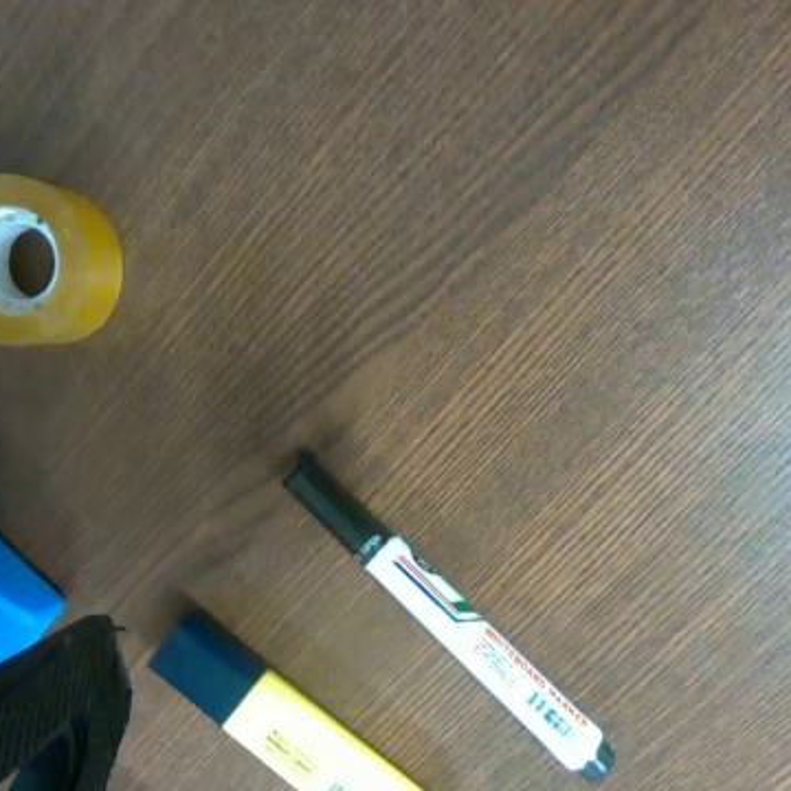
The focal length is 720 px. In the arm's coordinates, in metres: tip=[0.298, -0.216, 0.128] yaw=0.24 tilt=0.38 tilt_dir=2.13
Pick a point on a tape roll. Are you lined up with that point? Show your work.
Tape roll: pixel (5, 207)
Where the gripper would land: (524, 470)
Gap right in the image ≈ -0.166 m
Gap up in the image ≈ 0.084 m
Image right, in the arm's axes = (cos(yaw), sin(yaw)) = (cos(0.24), sin(0.24)) = (0.971, 0.238)
Image up, in the arm's axes = (-sin(yaw), cos(yaw)) = (-0.238, 0.971)
Move = gap right · image right + gap up · image up = -0.166 · (0.971, 0.238) + 0.084 · (-0.238, 0.971) = (-0.181, 0.042) m
New position = tip + move = (0.298, -0.216) + (-0.181, 0.042) = (0.117, -0.174) m
Distance to move = √((-0.181)² + 0.042²) = 0.186 m
Lined up (within 0.02 m)? 0.186 ≥ 0.02, so no
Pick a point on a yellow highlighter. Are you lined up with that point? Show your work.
Yellow highlighter: pixel (205, 662)
Where the gripper would land: (524, 470)
Gap right in the image ≈ -0.103 m
Gap up in the image ≈ -0.064 m
Image right, in the arm's axes = (cos(yaw), sin(yaw)) = (cos(0.24), sin(0.24)) = (0.971, 0.238)
Image up, in the arm's axes = (-sin(yaw), cos(yaw)) = (-0.238, 0.971)
Move = gap right · image right + gap up · image up = -0.103 · (0.971, 0.238) + (-0.064) · (-0.238, 0.971) = (-0.085, -0.087) m
New position = tip + move = (0.298, -0.216) + (-0.085, -0.087) = (0.213, -0.303) m
Distance to move = √((-0.085)² + (-0.087)²) = 0.122 m
Lined up (within 0.02 m)? 0.122 ≥ 0.02, so no
